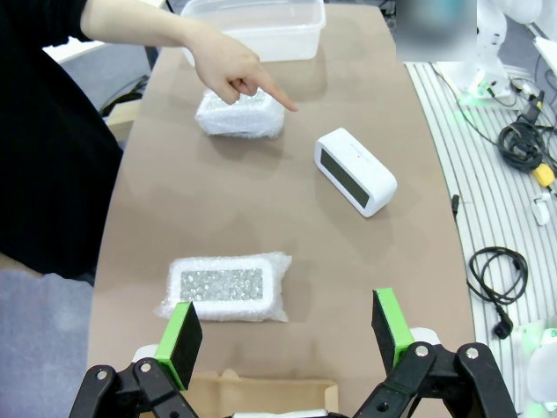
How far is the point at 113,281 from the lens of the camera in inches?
18.42

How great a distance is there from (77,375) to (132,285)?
1.307 metres

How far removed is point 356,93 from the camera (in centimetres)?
60.8

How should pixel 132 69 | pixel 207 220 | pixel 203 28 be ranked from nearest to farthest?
pixel 203 28 → pixel 207 220 → pixel 132 69

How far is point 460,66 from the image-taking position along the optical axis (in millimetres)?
732

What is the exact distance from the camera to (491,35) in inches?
23.24

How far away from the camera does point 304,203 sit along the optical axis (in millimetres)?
506

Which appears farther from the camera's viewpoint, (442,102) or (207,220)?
(442,102)

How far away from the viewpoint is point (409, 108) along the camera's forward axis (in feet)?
1.914

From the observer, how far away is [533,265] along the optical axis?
54.7 cm

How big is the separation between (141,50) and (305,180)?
2358mm

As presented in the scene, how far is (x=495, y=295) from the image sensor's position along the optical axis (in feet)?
1.652

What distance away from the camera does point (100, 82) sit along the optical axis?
208.4 cm

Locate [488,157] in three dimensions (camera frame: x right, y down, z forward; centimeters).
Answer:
(52.9, -13.1, 67.8)

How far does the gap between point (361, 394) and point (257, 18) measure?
0.839 metres

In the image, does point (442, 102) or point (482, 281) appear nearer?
point (482, 281)

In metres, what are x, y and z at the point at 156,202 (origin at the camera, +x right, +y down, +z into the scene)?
(-0.212, -0.011, 0.527)

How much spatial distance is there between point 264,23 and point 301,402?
2.727ft

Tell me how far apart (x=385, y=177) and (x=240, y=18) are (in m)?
0.592

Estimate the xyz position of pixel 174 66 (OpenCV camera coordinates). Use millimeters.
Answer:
(-251, -344, 693)

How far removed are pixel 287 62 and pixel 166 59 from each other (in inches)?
12.11

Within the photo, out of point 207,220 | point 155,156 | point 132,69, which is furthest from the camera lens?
point 132,69

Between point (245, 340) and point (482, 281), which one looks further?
point (482, 281)
